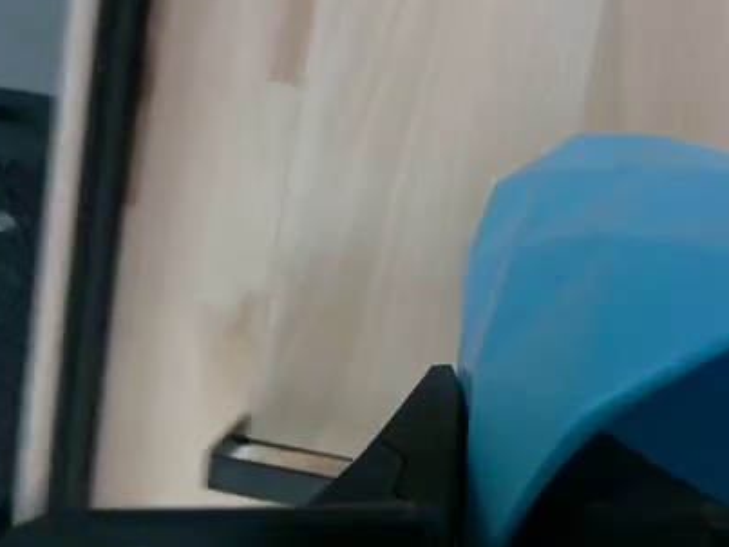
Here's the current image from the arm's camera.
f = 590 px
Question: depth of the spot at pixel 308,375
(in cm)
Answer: Roughly 20.4 centimetres from the viewpoint.

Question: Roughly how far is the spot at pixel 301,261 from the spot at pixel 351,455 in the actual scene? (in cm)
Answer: Around 7.0 centimetres, point to point.

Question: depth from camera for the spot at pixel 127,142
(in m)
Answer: Roughly 0.350 metres from the viewpoint.

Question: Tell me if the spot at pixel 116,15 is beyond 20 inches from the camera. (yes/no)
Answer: no

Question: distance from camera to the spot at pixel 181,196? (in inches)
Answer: Around 13.9 inches.

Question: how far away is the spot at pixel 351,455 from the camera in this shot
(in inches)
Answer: 8.1 inches.

